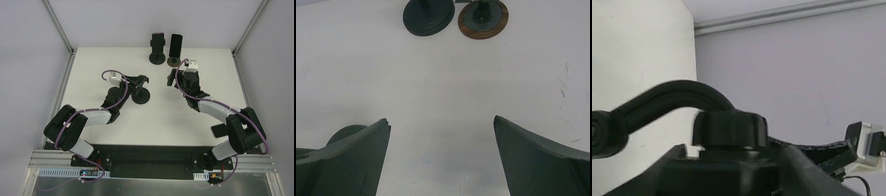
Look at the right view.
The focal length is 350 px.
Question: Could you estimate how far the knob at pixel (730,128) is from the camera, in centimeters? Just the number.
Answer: 11.2

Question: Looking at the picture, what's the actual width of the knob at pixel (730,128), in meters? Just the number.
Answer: 0.013

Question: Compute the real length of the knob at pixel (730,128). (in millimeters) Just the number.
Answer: 26

